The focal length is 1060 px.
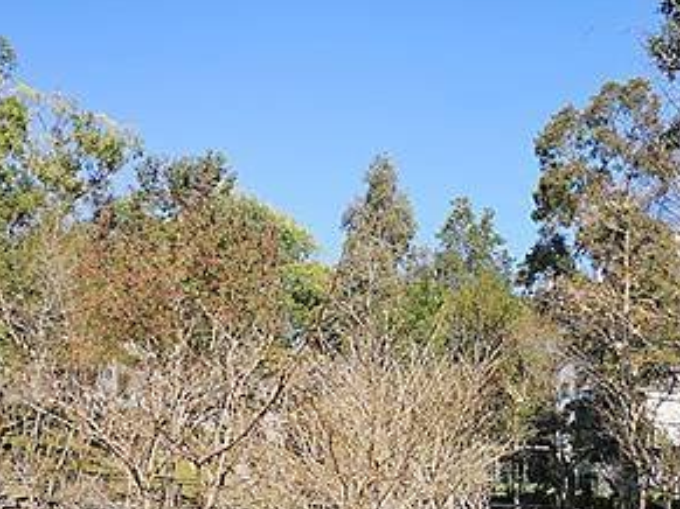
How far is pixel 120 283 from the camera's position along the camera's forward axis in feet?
77.2

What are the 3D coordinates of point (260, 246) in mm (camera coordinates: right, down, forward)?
(-1995, -185, 27729)

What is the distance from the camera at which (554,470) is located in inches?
1109

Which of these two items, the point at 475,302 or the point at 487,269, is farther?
the point at 487,269

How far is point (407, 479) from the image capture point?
985 centimetres

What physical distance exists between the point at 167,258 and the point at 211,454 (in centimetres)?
1923

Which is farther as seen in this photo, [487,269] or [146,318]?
[487,269]

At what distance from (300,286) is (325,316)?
10799mm

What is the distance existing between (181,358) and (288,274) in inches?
1163

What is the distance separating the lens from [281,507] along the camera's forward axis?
9219 mm

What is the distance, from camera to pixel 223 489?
7.33 m

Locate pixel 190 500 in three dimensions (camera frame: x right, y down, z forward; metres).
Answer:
(-1.01, 1.68, 7.30)

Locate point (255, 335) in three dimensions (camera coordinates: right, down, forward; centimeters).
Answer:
(-97, 95, 1262)

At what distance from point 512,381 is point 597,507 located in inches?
175

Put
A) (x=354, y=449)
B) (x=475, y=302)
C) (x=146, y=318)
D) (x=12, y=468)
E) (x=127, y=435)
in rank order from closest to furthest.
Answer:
(x=127, y=435)
(x=354, y=449)
(x=12, y=468)
(x=146, y=318)
(x=475, y=302)

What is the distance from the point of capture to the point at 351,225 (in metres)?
35.8

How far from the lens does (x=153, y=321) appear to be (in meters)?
22.3

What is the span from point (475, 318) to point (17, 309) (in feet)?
34.8

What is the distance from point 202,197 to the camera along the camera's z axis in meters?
34.0

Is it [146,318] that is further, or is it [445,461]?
[146,318]

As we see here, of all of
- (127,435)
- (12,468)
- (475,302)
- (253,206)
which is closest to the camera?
(127,435)

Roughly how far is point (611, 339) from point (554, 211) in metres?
6.46

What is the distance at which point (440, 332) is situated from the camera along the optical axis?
23.3m
